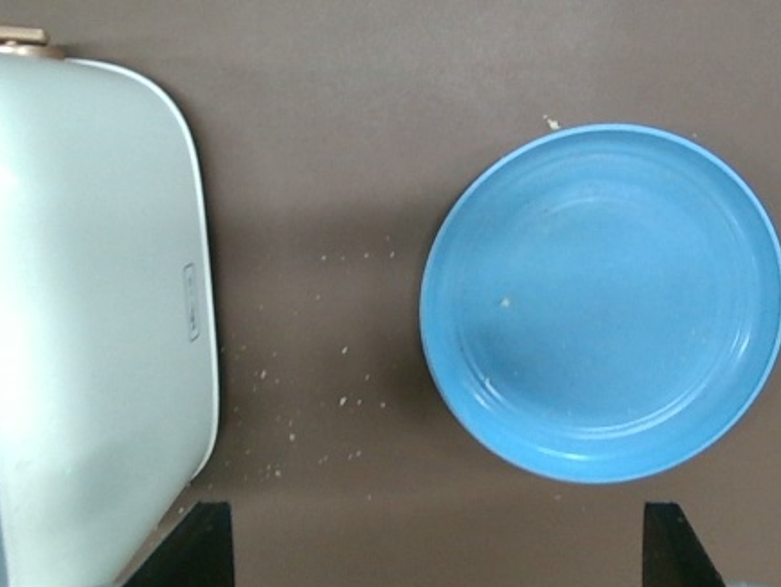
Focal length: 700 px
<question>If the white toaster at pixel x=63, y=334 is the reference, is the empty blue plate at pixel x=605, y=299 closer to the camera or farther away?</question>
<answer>farther</answer>
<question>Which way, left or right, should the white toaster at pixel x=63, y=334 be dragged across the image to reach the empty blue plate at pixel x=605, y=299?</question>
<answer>right</answer>
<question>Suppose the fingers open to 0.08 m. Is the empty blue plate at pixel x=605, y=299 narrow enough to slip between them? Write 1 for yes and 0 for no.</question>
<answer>0</answer>
